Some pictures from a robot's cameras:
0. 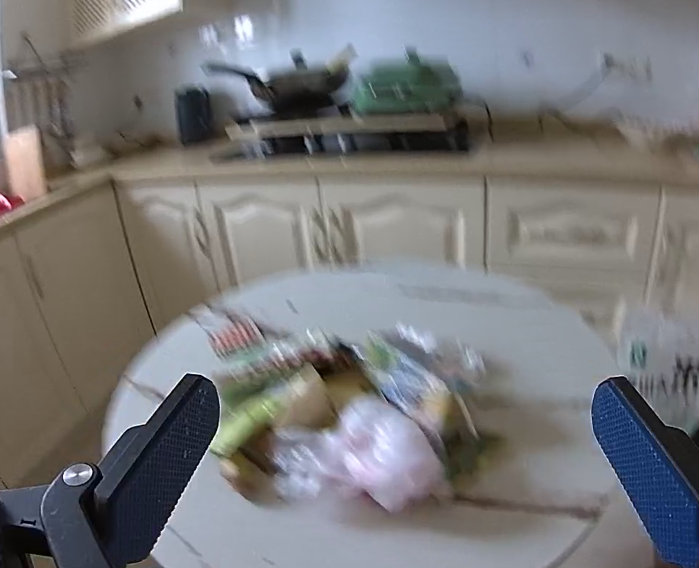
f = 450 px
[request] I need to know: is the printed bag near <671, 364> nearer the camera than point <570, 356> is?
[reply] No.
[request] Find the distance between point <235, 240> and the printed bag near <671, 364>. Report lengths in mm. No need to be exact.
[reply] About 1221 mm.
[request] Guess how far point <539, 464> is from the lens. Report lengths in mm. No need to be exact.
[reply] About 331 mm.
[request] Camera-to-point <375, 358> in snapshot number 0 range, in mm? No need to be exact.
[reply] About 475 mm.
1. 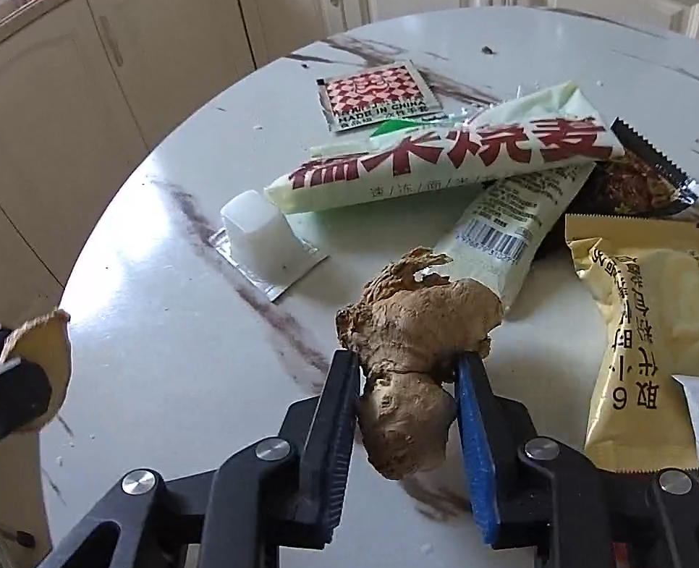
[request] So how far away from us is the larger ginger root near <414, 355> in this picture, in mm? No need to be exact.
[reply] About 109 mm.
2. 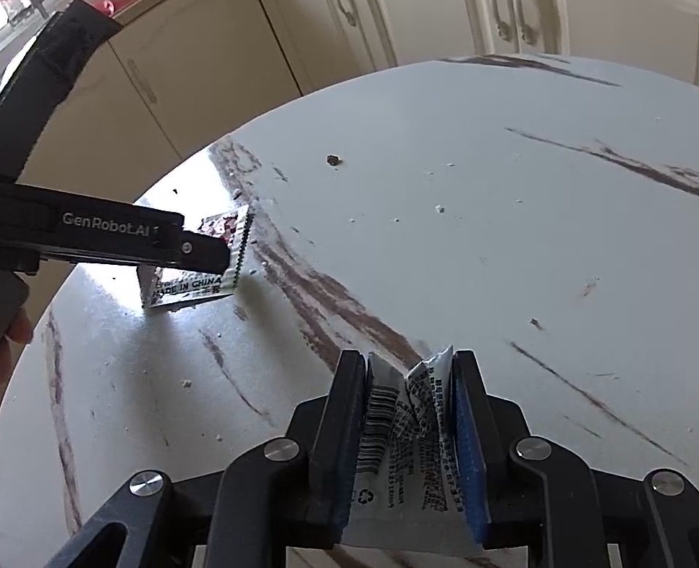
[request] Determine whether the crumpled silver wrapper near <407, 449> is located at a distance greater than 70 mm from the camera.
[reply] Yes.
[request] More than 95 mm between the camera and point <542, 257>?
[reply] Yes.
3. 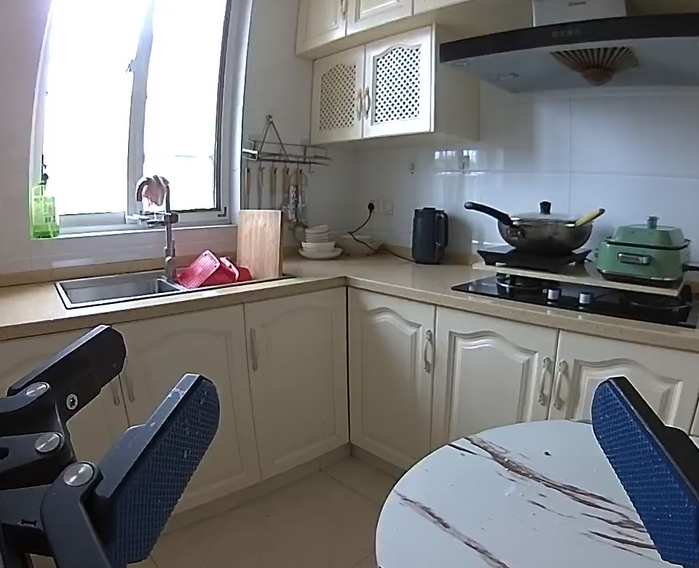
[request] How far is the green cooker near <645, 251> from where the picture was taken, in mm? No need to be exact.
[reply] About 948 mm.
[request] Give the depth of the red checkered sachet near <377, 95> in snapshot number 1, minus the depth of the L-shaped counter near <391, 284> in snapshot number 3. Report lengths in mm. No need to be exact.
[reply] -1253 mm.
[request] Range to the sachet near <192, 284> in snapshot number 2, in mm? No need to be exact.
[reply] About 242 mm.
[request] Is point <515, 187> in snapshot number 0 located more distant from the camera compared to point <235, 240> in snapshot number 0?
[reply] No.
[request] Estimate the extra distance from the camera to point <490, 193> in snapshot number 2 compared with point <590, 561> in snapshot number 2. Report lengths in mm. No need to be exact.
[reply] About 158 mm.
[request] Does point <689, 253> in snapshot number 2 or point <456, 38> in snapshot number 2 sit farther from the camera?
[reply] Point <456, 38> in snapshot number 2.
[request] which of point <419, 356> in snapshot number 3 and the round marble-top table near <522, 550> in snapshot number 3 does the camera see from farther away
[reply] Point <419, 356> in snapshot number 3.
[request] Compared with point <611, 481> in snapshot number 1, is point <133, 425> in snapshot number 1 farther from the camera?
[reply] Yes.
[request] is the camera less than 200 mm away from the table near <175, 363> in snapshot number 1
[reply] Yes.
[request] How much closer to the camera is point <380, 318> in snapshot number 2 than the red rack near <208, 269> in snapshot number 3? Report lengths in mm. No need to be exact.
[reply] 1330 mm.
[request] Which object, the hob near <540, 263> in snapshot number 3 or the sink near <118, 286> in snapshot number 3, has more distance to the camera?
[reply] The sink.
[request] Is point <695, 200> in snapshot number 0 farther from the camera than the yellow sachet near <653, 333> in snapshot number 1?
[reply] Yes.
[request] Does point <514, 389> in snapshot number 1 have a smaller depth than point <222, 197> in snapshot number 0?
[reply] Yes.
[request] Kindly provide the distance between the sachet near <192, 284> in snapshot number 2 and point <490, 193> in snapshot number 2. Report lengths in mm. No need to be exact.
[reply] About 166 mm.
